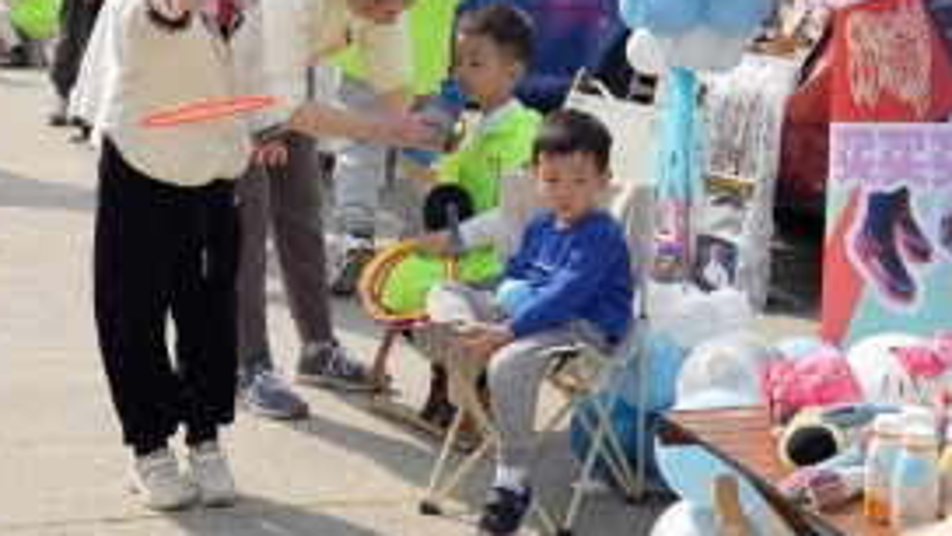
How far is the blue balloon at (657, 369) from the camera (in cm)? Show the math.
Edges: (662, 332), (642, 408)
True size ≈ 19.6 cm
Size in the image = sqrt((662 - 642)^2 + (408 - 332)^2) = 79 px
Focal length ≈ 2090 px
Distance from the camera = focal length * true size / size in the image = 2090 * 19.6 / 79 = 518.5 cm
